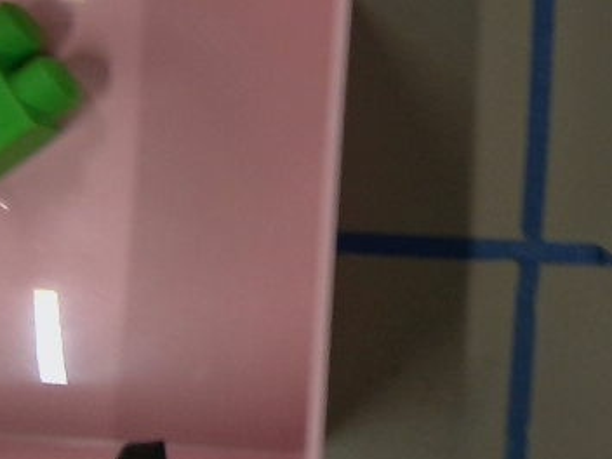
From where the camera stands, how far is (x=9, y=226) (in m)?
0.386

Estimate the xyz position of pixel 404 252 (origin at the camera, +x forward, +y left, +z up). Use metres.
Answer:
(0.366, -0.044, -0.011)

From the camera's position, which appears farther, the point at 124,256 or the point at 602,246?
the point at 124,256

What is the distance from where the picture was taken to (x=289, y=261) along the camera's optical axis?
0.370 meters

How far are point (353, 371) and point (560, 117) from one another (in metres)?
0.147

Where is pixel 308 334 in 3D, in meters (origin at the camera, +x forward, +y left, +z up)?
(0.369, -0.001, -0.047)

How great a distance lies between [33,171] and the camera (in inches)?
15.12

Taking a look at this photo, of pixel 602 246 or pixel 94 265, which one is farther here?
pixel 94 265

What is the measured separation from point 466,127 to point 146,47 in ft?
0.501

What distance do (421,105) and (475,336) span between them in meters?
0.107

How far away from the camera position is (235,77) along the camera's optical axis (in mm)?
371

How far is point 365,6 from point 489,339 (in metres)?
0.161

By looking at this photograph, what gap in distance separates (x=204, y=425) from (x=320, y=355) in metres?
0.130

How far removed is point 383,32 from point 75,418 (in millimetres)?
226

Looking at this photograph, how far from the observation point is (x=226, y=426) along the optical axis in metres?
0.374

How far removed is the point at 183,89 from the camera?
1.228ft

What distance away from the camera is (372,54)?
36.5cm

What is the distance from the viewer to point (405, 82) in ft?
1.193

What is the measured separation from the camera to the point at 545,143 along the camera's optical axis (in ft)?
1.170

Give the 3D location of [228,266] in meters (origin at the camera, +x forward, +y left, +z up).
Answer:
(0.373, 0.035, -0.017)
